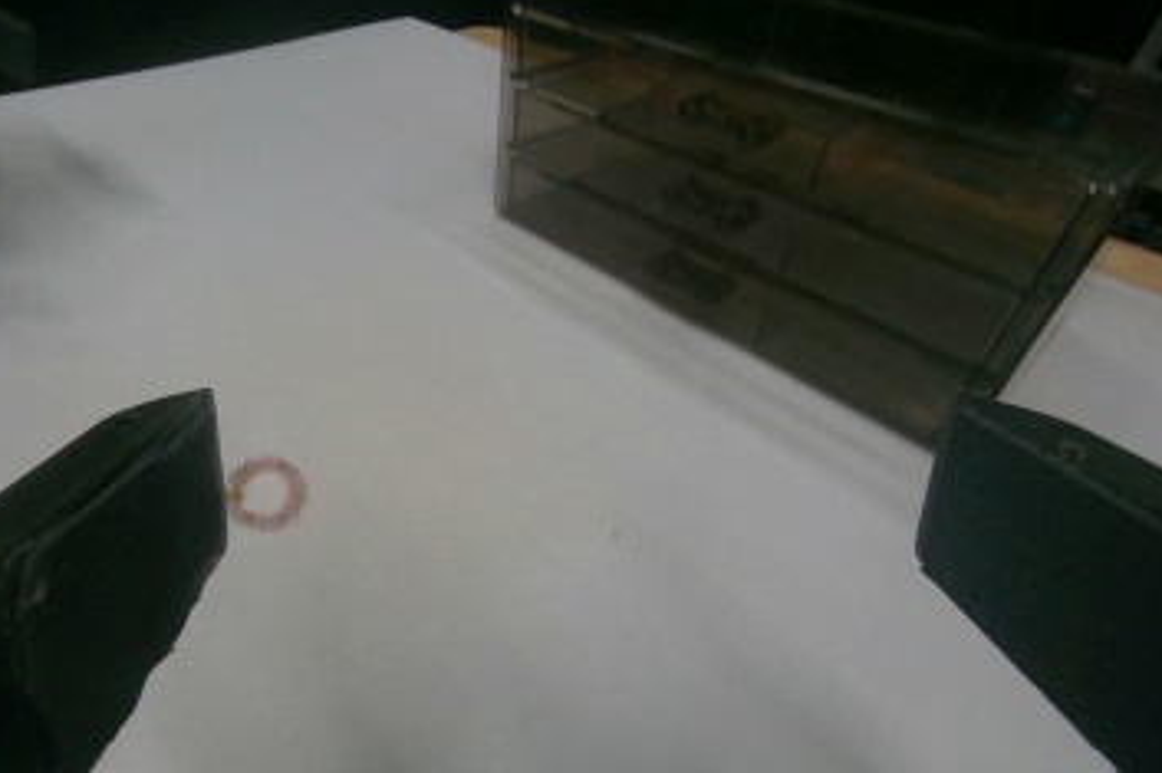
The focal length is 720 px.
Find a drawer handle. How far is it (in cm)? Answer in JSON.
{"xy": [709, 110], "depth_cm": 26.2}
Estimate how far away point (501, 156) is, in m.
0.352
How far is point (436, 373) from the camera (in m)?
0.276
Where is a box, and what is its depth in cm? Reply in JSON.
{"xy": [847, 172], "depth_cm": 23.5}
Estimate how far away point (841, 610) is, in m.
0.204
